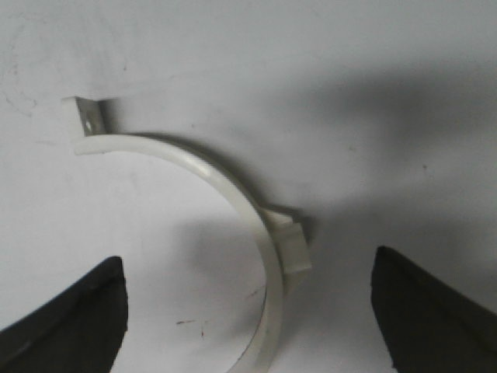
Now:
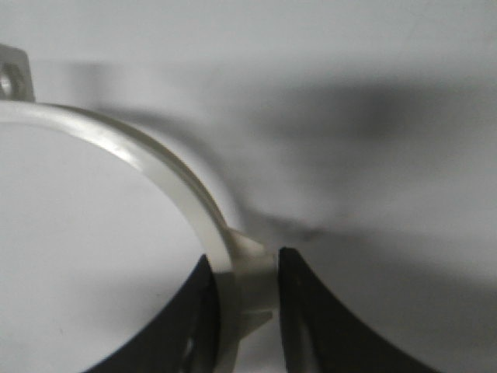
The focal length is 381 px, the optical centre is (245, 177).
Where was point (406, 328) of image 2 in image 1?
out of view
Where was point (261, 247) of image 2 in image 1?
moved
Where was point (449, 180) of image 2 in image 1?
out of view
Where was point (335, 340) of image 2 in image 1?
on the gripper
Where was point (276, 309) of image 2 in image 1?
on the gripper
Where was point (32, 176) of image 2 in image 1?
out of view
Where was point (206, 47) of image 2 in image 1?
out of view
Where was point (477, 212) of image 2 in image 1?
out of view
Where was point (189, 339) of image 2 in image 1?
on the gripper
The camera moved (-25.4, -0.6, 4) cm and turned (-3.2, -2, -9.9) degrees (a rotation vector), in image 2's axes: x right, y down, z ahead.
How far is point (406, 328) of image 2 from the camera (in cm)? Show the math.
Match in image 1: out of view, so can't triangulate
Depth by eye ≈ 14.1 cm
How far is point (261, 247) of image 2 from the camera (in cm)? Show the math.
Match in image 1: it moved, so can't triangulate
Depth by eye ≈ 10.6 cm
